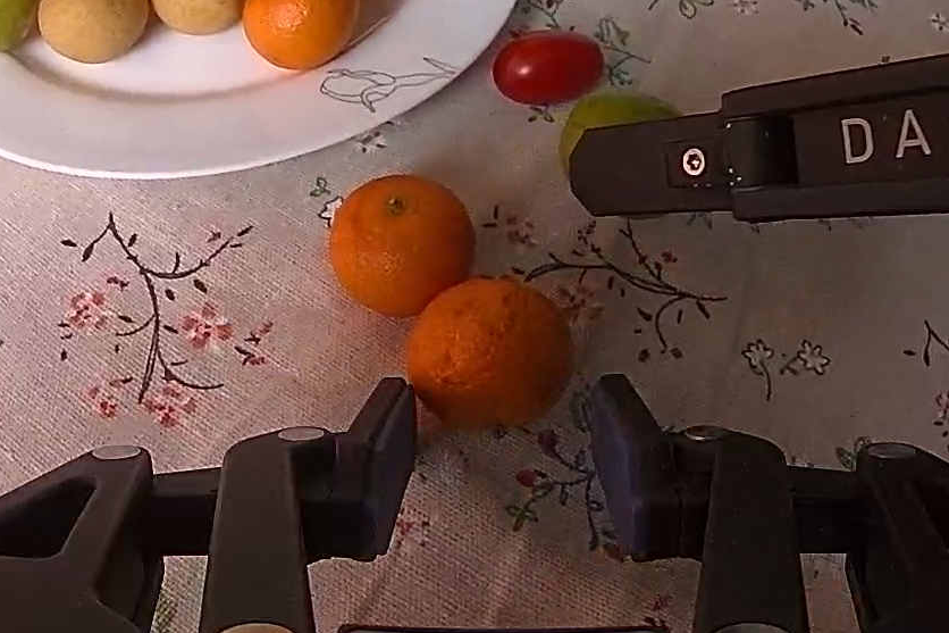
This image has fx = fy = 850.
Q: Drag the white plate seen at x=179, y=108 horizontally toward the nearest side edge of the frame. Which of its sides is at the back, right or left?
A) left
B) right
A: B) right
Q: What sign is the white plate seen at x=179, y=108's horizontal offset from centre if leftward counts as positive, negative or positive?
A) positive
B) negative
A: A) positive
